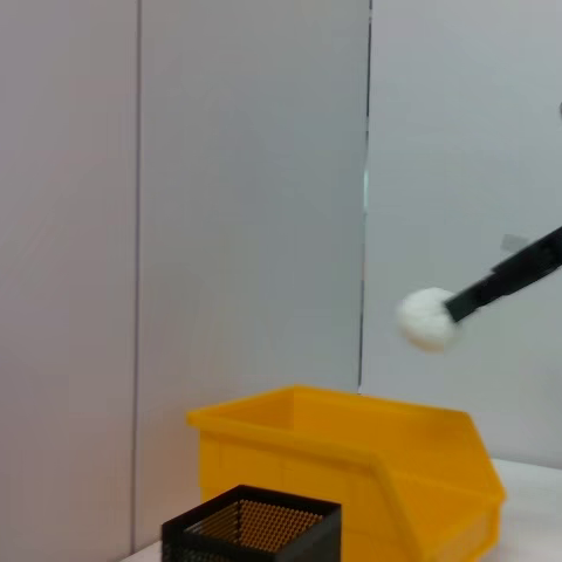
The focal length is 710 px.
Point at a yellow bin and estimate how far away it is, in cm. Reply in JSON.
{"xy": [411, 477], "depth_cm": 60.7}
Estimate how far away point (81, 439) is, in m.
0.539
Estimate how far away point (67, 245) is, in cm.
52.1
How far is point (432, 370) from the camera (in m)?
0.916
